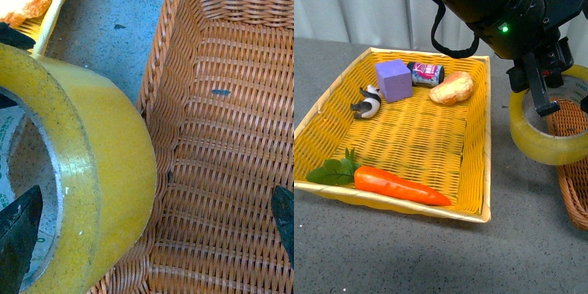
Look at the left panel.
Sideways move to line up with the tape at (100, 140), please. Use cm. Best guess: 1.7 cm left.
